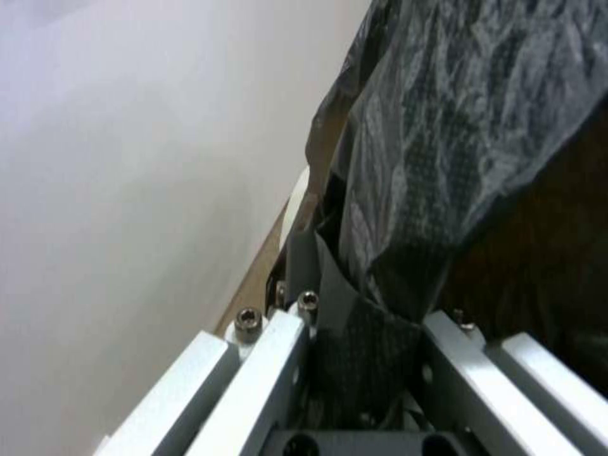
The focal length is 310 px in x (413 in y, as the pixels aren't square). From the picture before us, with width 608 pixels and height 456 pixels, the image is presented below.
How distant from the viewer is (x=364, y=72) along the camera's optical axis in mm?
121

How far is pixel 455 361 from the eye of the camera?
2.99 inches

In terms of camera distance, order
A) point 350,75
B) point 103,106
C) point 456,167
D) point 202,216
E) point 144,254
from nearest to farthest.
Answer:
1. point 456,167
2. point 350,75
3. point 103,106
4. point 144,254
5. point 202,216

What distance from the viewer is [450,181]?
7.2 cm

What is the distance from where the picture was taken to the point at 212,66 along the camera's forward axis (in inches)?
14.72

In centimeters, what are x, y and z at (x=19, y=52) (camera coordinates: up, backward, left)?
(8.8, -20.4, 19.0)

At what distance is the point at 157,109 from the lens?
0.312 m

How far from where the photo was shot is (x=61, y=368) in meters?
0.270

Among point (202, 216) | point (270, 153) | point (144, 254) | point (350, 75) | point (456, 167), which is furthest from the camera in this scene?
point (270, 153)

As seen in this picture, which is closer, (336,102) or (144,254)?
(336,102)

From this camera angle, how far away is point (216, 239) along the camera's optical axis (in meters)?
0.444

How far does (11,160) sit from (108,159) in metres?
0.070

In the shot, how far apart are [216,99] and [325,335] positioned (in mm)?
354

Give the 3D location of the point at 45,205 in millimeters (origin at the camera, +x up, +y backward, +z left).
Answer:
(13, -235, 199)

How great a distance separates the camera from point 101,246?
0.283m

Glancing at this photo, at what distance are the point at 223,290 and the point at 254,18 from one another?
0.305 metres

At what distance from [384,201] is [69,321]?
0.304 metres

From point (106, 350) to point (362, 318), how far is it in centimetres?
32.3

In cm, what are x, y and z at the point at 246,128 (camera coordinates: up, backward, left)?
(11.2, -46.3, 8.5)

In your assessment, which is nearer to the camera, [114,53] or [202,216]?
[114,53]

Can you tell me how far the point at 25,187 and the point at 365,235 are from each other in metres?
0.260

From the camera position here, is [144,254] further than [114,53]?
Yes

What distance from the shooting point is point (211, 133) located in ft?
1.291
